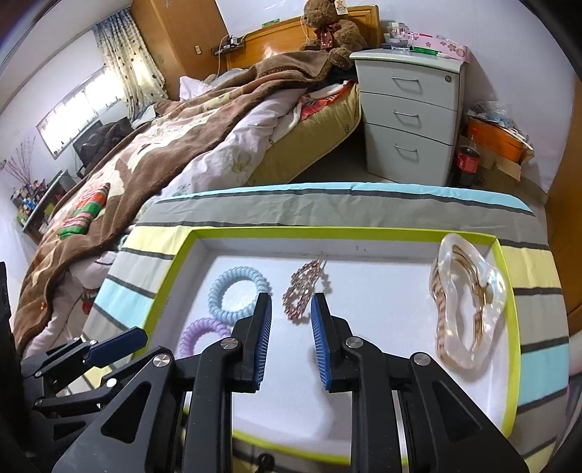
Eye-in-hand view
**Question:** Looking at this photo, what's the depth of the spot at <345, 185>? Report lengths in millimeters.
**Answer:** 236mm

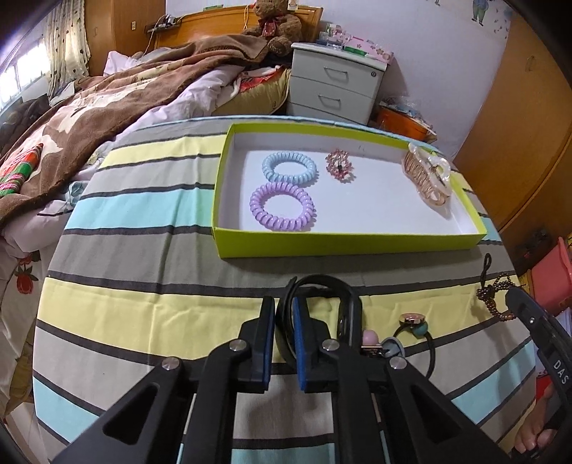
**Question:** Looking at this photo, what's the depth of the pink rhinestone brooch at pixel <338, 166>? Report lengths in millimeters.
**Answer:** 226mm

